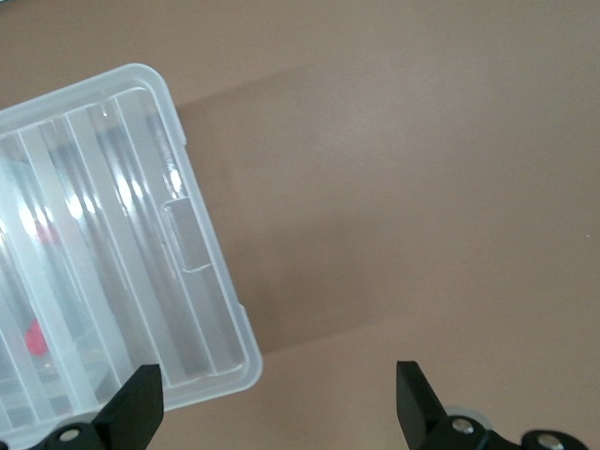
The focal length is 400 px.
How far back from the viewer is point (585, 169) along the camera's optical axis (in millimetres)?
593

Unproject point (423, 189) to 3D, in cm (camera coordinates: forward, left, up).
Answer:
(61.1, -19.1, 5.6)

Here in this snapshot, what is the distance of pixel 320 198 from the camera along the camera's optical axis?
2.043 feet

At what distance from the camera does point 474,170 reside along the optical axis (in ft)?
1.979

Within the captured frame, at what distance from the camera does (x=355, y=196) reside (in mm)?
619

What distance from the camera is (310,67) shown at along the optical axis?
59.7 cm

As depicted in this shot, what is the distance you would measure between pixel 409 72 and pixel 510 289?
1.231 ft

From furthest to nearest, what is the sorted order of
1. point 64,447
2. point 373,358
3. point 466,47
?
point 373,358
point 466,47
point 64,447

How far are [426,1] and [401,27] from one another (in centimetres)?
5.0

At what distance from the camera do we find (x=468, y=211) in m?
0.612

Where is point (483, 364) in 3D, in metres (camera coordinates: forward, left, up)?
(0.644, -0.302, -0.230)

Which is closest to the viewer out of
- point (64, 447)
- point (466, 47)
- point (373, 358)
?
point (64, 447)

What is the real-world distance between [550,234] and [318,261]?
36.5 centimetres

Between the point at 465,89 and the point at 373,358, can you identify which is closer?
the point at 465,89

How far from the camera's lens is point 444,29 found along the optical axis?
0.579 meters

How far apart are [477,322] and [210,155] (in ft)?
1.652

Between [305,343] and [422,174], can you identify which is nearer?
[422,174]

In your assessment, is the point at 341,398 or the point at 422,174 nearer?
the point at 422,174

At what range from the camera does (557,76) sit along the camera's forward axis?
578mm

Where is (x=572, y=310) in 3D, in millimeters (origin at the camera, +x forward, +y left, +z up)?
(623, -437, -137)

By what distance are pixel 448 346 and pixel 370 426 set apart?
192mm

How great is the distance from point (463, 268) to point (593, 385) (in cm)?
29.8

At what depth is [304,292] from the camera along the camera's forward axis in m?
0.644
